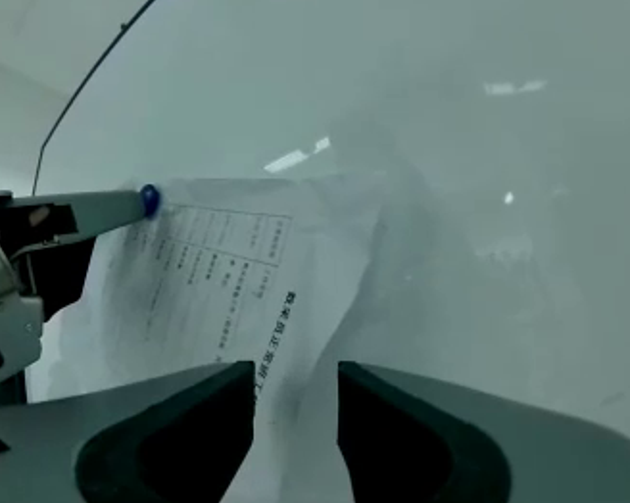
| camera proximity point (169, 162) vs point (168, 317) | point (168, 317) |
| camera proximity point (398, 187) vs the paper @ (231, 271) | point (398, 187) |
| camera proximity point (442, 118) vs point (239, 160) | point (442, 118) |
| camera depth of point (329, 200) (mm) | 137 |
| point (446, 43) range from camera (mm) | 120 |
| distance point (239, 160) to the paper @ (231, 271) (mm) | 71 |
